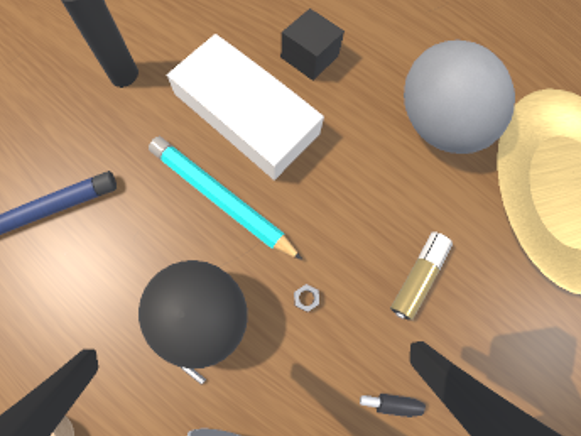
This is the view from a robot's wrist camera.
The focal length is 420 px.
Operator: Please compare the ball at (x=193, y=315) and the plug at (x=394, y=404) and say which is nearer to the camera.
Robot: the ball
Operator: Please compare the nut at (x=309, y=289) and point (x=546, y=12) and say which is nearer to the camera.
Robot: the nut at (x=309, y=289)
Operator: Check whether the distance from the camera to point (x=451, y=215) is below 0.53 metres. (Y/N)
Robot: Y
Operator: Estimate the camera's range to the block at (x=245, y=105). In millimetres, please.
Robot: about 222 millimetres
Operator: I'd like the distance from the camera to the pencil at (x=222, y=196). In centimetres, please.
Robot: about 22.6 centimetres
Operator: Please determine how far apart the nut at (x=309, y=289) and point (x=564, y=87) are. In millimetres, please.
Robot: about 257 millimetres
